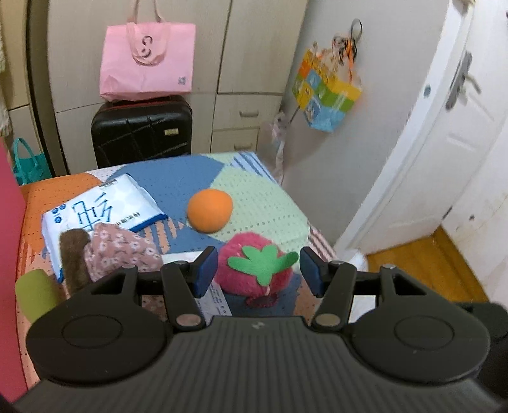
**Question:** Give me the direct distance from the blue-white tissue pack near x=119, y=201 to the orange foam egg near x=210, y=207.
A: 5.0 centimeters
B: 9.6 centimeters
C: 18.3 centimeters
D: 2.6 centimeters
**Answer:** B

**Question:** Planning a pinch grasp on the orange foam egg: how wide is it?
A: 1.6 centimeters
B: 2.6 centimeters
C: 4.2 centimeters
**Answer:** C

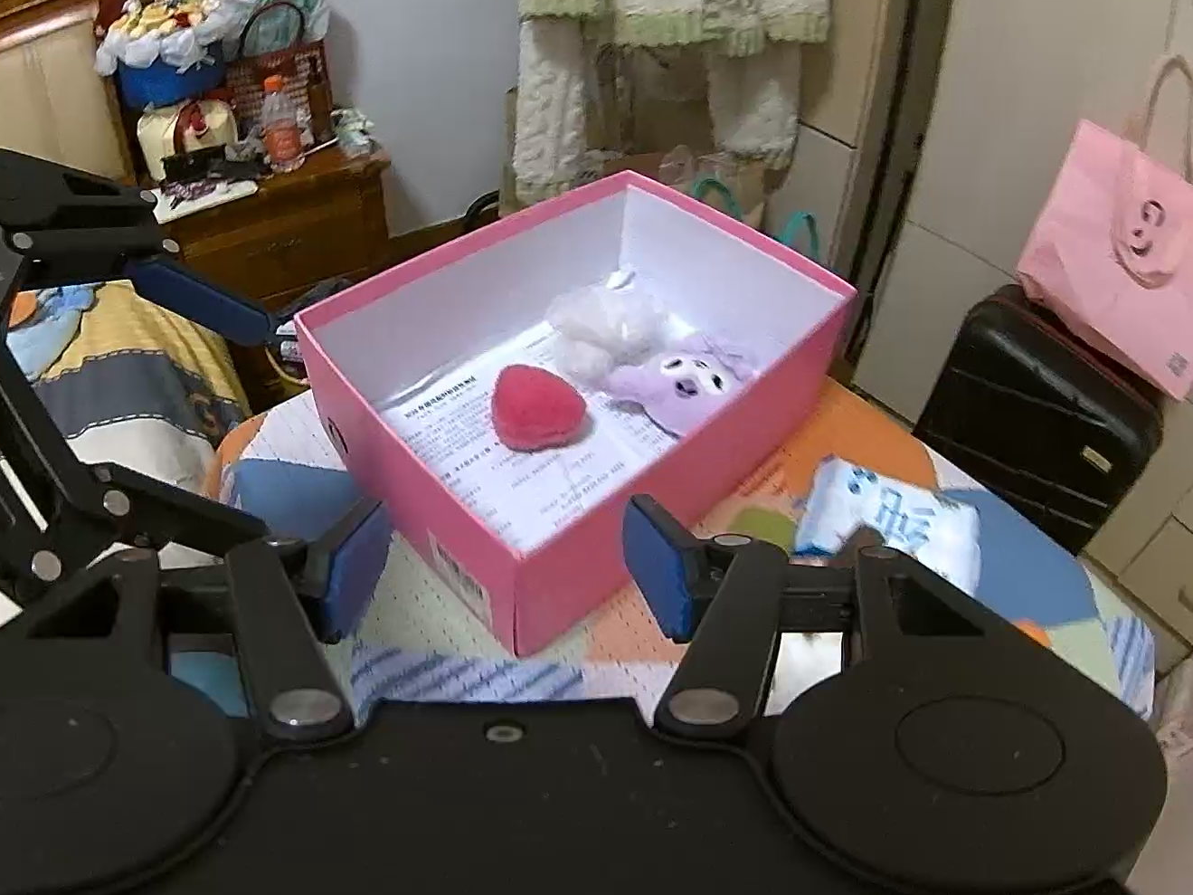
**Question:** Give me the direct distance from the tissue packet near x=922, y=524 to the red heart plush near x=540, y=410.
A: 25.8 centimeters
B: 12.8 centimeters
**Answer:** A

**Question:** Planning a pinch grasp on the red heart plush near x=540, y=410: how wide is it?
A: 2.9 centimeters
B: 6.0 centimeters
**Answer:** B

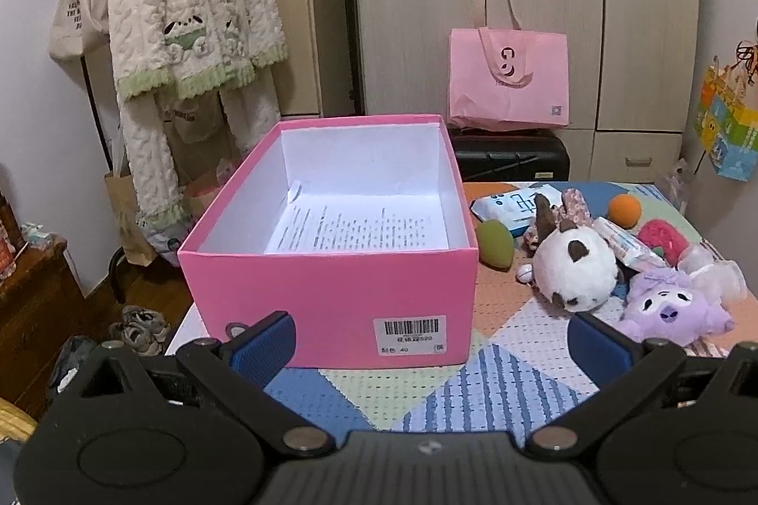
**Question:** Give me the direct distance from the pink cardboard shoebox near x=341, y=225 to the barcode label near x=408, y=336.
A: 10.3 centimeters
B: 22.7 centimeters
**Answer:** B

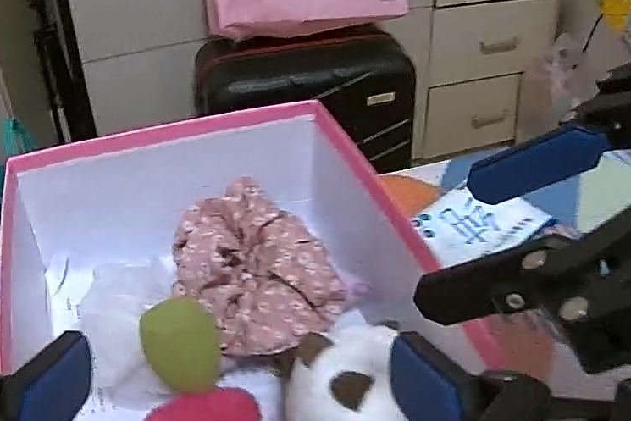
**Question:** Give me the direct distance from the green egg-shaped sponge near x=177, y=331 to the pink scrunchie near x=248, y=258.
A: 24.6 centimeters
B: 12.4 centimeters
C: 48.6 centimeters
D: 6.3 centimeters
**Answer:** D

